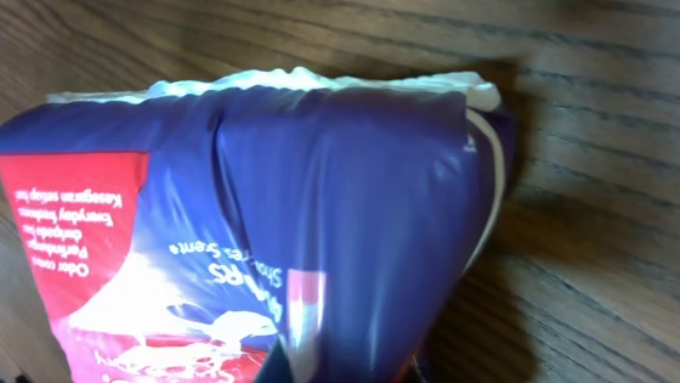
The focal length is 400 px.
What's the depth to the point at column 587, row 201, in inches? 3.6 inches
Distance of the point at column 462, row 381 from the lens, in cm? 12.1 centimeters
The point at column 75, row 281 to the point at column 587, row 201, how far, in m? 0.122 meters
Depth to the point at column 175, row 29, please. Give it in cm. 14.8 centimeters
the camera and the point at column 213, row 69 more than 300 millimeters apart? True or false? false
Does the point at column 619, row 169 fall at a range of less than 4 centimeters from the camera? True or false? false
